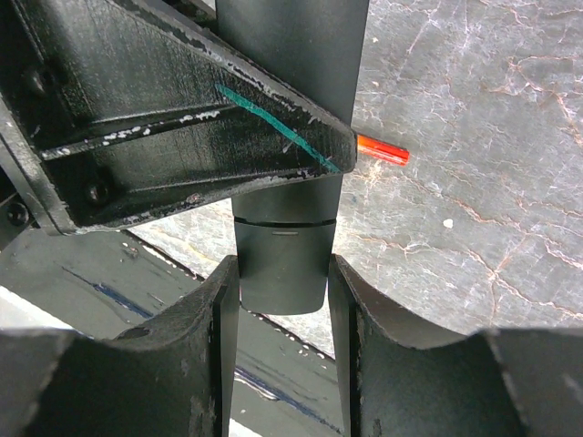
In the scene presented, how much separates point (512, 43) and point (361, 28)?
18.3 centimetres

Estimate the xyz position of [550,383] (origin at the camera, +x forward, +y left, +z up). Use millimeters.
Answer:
(31, -23, -15)

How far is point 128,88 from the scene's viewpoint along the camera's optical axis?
0.089 m

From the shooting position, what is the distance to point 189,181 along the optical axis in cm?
10.4

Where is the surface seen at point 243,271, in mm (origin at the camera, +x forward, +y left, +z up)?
(149, 19, -22)

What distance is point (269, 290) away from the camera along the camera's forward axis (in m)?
0.149

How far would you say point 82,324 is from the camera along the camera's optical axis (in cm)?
32.2

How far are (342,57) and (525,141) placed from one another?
0.201m

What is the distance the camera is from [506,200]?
0.814 feet

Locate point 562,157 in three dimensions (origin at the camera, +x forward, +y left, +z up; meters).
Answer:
(0.235, -0.182, 0.041)

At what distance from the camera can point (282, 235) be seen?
0.134 m

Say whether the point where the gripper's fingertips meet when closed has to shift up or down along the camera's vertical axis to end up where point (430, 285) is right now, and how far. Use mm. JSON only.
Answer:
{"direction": "down", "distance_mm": 33}

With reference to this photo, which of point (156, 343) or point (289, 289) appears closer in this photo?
point (156, 343)

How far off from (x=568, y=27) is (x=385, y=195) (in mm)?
145

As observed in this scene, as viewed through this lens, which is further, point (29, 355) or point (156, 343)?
point (156, 343)

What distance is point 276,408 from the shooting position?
0.329 meters

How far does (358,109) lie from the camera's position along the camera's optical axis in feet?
0.786

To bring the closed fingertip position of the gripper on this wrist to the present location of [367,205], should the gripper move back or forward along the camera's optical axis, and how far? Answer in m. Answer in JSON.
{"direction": "forward", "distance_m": 0.111}

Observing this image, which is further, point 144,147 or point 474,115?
point 474,115

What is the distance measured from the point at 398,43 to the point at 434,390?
22.7 centimetres

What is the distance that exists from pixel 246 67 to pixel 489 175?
0.710 ft

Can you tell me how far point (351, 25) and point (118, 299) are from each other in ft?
0.986

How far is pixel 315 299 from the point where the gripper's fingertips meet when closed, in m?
0.022

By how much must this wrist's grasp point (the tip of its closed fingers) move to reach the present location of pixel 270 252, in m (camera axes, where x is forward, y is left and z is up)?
(-0.011, 0.005, 0.005)

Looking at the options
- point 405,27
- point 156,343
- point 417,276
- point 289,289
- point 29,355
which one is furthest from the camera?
point 417,276

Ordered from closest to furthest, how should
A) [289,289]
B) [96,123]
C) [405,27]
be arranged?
[96,123] < [289,289] < [405,27]

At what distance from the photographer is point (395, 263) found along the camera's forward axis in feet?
0.895
